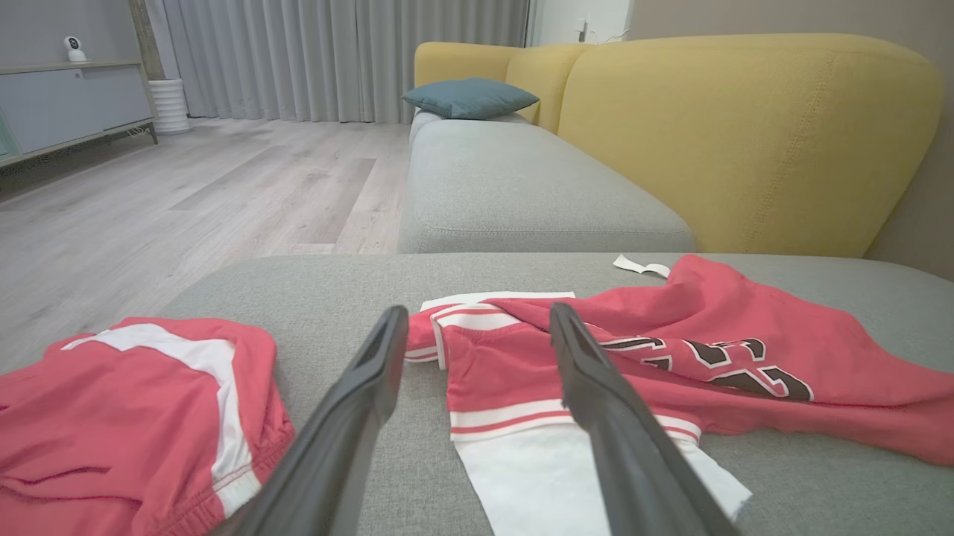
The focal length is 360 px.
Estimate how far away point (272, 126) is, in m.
3.02
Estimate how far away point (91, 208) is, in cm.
140.9
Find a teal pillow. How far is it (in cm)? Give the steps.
Position in the image: (475, 97)
Edge pixels: (403, 98), (538, 98)
Span in the image = 538 - 403 = 135 px
Physical span: about 64.5 cm
Distance = focal length * physical span / span in the image = 360 * 64.5 / 135 = 172.0 cm
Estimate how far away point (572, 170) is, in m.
0.88
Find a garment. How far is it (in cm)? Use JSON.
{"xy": [147, 432], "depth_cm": 19.7}
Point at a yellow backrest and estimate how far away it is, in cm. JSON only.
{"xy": [766, 129], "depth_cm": 59.0}
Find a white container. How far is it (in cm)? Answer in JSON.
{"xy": [170, 123], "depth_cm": 254.0}
